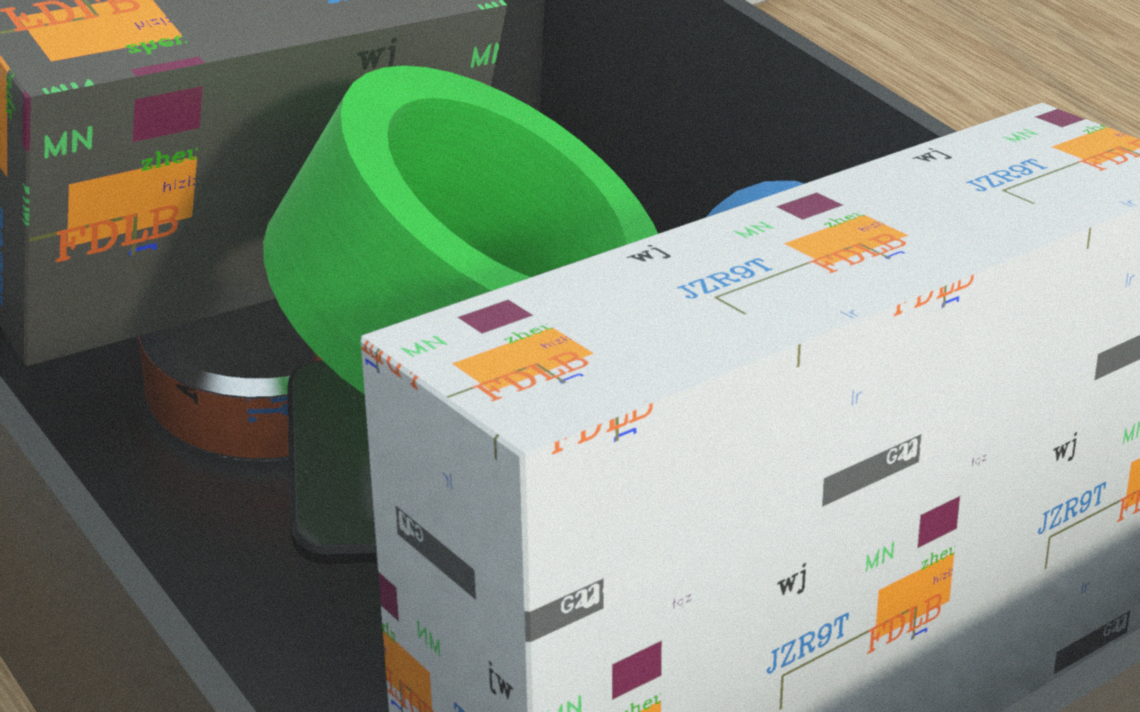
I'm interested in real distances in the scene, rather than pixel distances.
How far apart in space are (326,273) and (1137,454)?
0.216 meters

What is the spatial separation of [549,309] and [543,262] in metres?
0.161

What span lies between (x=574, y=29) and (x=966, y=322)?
34.4 cm

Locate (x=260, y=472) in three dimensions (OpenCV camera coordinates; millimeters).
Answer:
(-102, 38, 628)

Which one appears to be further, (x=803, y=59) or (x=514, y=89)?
(x=514, y=89)

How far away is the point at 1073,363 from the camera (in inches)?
18.10

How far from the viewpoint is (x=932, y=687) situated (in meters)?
0.478

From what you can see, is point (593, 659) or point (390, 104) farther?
point (390, 104)

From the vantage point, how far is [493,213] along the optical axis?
0.573m

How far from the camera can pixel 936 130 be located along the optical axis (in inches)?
23.29

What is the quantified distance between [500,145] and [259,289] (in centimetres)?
10.0

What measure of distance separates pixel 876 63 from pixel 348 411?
40.9cm

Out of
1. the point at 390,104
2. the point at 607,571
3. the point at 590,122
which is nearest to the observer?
the point at 607,571

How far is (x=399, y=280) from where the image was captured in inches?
19.21

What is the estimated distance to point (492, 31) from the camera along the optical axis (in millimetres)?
592

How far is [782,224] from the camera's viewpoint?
1.461ft

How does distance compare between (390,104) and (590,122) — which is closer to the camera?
(390,104)

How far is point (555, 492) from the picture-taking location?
0.368 meters

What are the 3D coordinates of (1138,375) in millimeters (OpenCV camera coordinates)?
(143, 5, 480)

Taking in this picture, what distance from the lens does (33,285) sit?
55.1 centimetres

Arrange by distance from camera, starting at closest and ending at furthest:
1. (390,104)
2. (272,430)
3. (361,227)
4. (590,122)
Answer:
(361,227) < (390,104) < (272,430) < (590,122)

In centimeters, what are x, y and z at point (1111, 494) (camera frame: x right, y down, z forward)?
(14.0, 3.6, 49.4)

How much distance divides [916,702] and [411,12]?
0.252 meters
